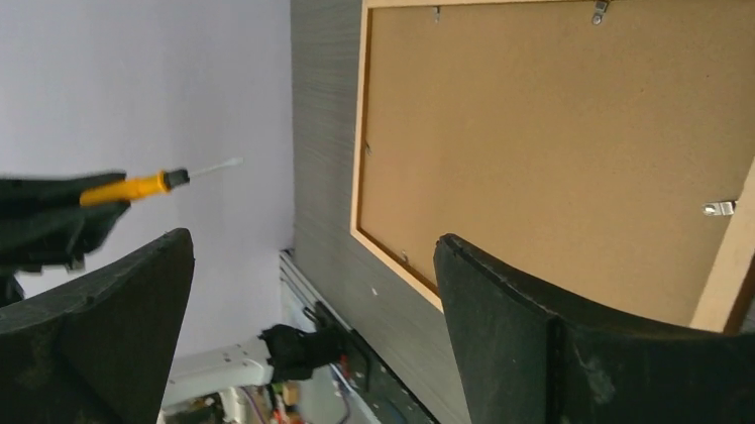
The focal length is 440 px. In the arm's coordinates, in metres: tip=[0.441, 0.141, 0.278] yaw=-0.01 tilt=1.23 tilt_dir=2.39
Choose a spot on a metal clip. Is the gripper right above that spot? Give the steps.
Metal clip: pixel (724, 207)
Where the gripper would land: (699, 183)
Offset right in the image ~ 0.014 m
Offset up in the image ~ -0.012 m
Image right, in the arm's axes = (cos(yaw), sin(yaw)) = (cos(-0.01), sin(-0.01)) = (1.000, -0.010)
Image up, in the arm's axes = (-sin(yaw), cos(yaw)) = (0.010, 1.000)
Move = offset right * image right + offset up * image up = 0.014 * (1.000, -0.010) + (-0.012) * (0.010, 1.000) = (0.014, -0.012) m
Target = tip + move = (0.441, 0.141) + (0.014, -0.012) = (0.455, 0.129) m
Length of the move = sqrt(0.014**2 + (-0.012)**2) = 0.018 m
Lined up (within 0.02 m)? 0.018 < 0.02, so yes
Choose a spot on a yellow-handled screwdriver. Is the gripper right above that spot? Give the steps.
Yellow-handled screwdriver: pixel (140, 187)
Where the gripper would land: (699, 183)
Offset right in the image ~ -0.218 m
Offset up in the image ~ -0.014 m
Image right, in the arm's axes = (cos(yaw), sin(yaw)) = (cos(-0.01), sin(-0.01)) = (1.000, -0.010)
Image up, in the arm's axes = (-sin(yaw), cos(yaw)) = (0.010, 1.000)
Move = offset right * image right + offset up * image up = -0.218 * (1.000, -0.010) + (-0.014) * (0.010, 1.000) = (-0.218, -0.012) m
Target = tip + move = (0.441, 0.141) + (-0.218, -0.012) = (0.223, 0.129) m
Length of the move = sqrt((-0.218)**2 + (-0.012)**2) = 0.218 m
Lined up (within 0.02 m)? 0.218 >= 0.02, so no
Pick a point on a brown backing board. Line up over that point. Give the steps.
Brown backing board: pixel (548, 148)
Where the gripper would land: (699, 183)
Offset right in the image ~ -0.104 m
Offset up in the image ~ 0.012 m
Image right, in the arm's axes = (cos(yaw), sin(yaw)) = (cos(-0.01), sin(-0.01)) = (1.000, -0.010)
Image up, in the arm's axes = (-sin(yaw), cos(yaw)) = (0.010, 1.000)
Move = offset right * image right + offset up * image up = -0.104 * (1.000, -0.010) + 0.012 * (0.010, 1.000) = (-0.104, 0.013) m
Target = tip + move = (0.441, 0.141) + (-0.104, 0.013) = (0.337, 0.154) m
Length of the move = sqrt((-0.104)**2 + 0.013**2) = 0.105 m
Already lined up (within 0.02 m)? 0.105 >= 0.02, so no
